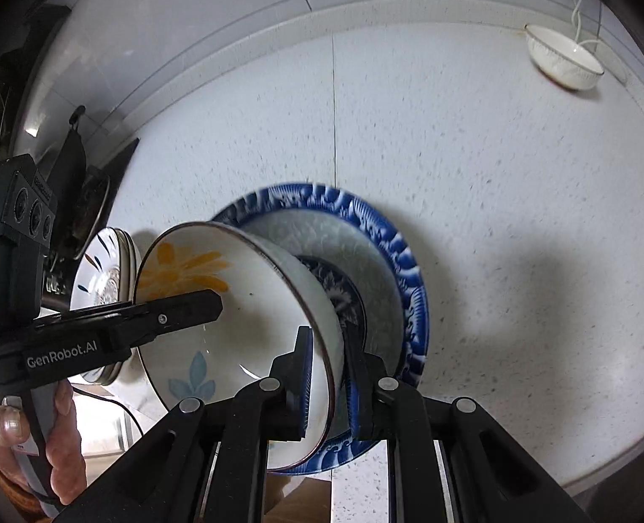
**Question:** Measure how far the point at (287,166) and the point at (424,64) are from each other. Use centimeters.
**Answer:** 21.6 centimetres

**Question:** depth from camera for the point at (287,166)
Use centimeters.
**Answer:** 23.5 centimetres

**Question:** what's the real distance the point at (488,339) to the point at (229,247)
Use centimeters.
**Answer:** 16.8 centimetres

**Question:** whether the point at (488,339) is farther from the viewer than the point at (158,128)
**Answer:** no

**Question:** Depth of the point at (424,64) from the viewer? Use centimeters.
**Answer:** 22.7 centimetres

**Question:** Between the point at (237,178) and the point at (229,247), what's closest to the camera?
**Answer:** the point at (229,247)

